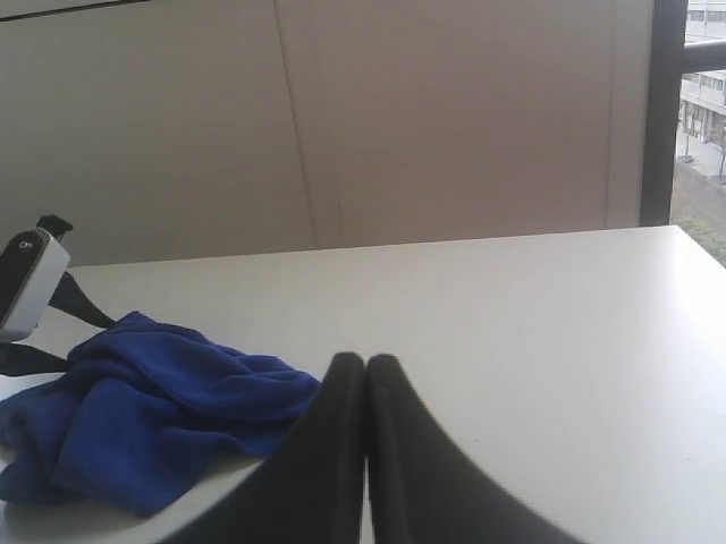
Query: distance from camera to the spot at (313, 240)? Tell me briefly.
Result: Roughly 112 cm.
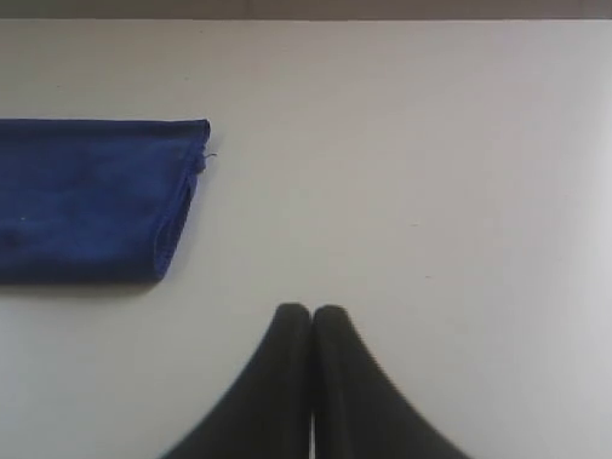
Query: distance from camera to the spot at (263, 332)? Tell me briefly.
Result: Roughly 32 cm.
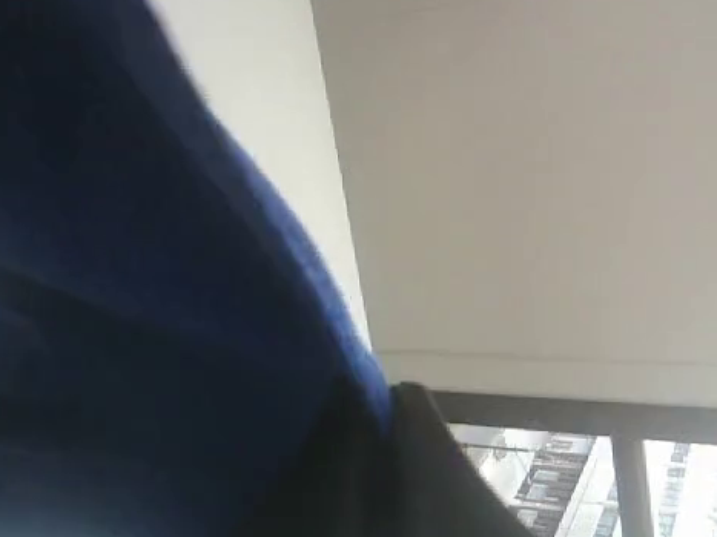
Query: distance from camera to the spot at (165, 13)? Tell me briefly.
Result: Roughly 53 cm.
